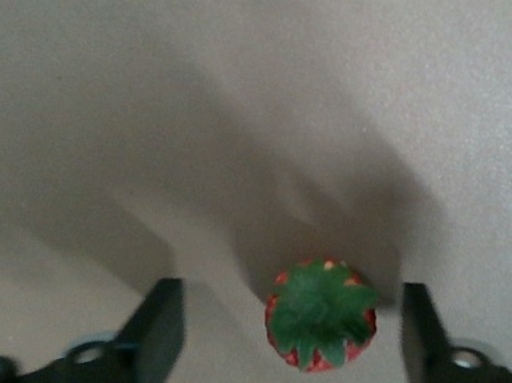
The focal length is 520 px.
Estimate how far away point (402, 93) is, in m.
0.14
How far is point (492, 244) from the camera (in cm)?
15.5
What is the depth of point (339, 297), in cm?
14.9
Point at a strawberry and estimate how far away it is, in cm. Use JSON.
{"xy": [321, 314], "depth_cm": 14.9}
